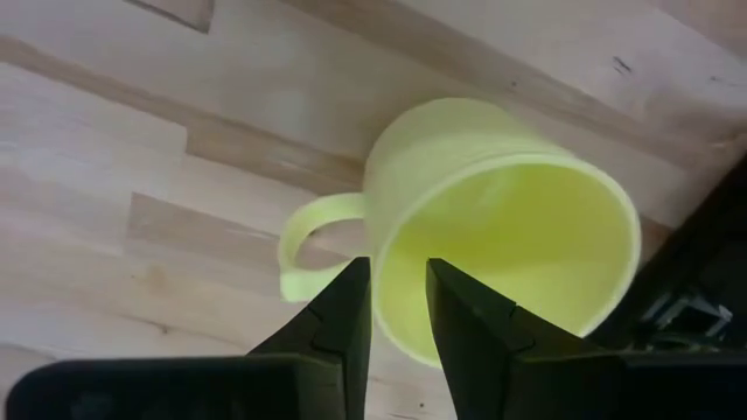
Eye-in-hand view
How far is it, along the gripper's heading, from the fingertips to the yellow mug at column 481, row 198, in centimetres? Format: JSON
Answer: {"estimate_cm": 8.5}
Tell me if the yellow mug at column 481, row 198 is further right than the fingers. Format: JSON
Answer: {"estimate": true}
